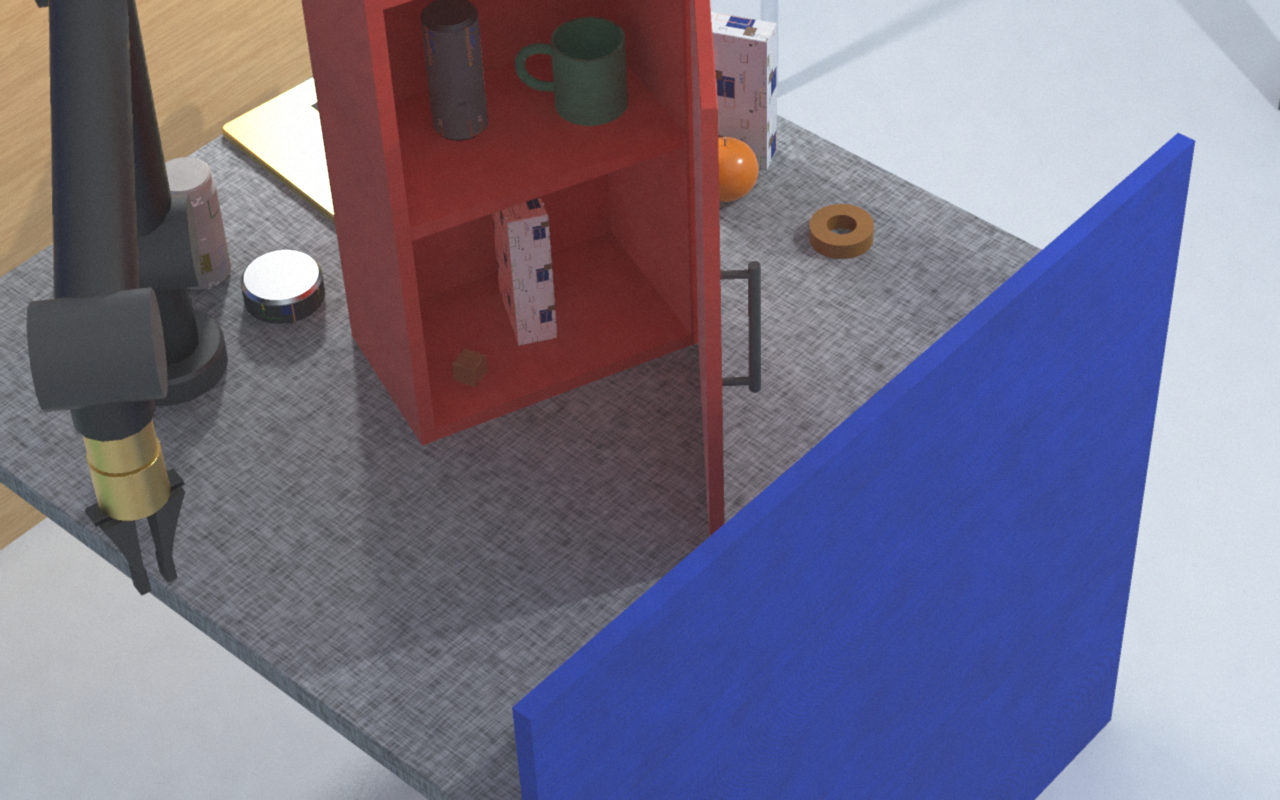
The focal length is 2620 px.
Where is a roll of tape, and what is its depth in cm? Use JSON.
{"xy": [841, 242], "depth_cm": 274.7}
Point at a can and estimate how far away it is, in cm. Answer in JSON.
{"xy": [283, 287], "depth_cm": 270.2}
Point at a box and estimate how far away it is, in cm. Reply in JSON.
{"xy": [526, 270], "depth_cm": 258.9}
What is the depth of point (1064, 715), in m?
3.019
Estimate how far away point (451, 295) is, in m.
2.714
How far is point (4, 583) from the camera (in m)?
3.378
